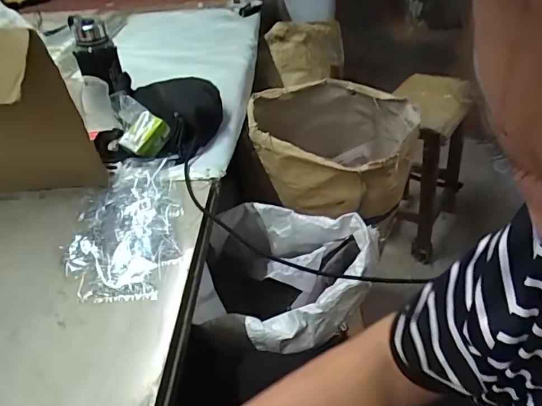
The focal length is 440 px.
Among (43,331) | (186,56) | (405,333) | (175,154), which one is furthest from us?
(186,56)

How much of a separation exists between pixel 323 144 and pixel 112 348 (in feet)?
2.718

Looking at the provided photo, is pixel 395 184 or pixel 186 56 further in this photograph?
pixel 186 56

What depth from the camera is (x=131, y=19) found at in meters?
1.658

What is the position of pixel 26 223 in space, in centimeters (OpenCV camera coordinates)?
(-37.2, 3.1, 67.6)

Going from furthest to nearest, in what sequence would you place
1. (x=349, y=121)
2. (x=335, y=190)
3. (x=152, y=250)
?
(x=349, y=121), (x=335, y=190), (x=152, y=250)

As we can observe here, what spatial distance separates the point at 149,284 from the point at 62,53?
37.00 inches

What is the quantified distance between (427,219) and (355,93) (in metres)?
0.668

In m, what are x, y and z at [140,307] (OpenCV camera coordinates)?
(-0.150, 0.120, 0.512)

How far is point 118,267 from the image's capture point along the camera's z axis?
1.820ft

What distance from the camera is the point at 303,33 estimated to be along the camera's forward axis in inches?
64.40

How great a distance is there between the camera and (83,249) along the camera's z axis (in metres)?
0.583

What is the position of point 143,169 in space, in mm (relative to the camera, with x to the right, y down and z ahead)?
(-206, -54, 720)

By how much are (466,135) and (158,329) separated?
4.910 feet

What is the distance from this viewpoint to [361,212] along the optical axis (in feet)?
3.115

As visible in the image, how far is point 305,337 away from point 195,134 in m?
0.397

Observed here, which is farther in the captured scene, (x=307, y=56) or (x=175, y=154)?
(x=307, y=56)

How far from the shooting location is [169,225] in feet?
2.011

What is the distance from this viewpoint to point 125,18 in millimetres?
1674

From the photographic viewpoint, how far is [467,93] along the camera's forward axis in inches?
53.76

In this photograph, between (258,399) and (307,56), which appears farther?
(307,56)

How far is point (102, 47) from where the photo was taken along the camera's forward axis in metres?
0.949

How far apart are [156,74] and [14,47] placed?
0.848 metres
